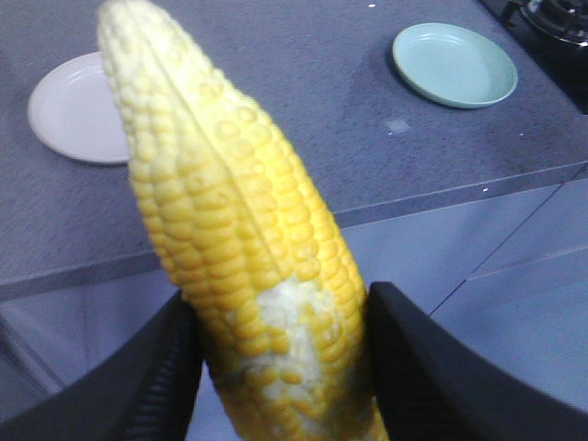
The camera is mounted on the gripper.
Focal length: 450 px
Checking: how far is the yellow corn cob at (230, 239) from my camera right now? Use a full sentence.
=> Seen from the camera, the yellow corn cob at (230, 239) lies at a depth of 3.7 in.
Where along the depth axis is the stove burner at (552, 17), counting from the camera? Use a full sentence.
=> In this image, the depth of the stove burner at (552, 17) is roughly 32.2 in.
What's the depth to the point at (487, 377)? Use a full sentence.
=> Measured from the camera, the point at (487, 377) is 3.0 in away.
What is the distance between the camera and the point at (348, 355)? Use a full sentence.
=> The camera is separated from the point at (348, 355) by 3.2 in.
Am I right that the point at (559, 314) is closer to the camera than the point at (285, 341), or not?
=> No.
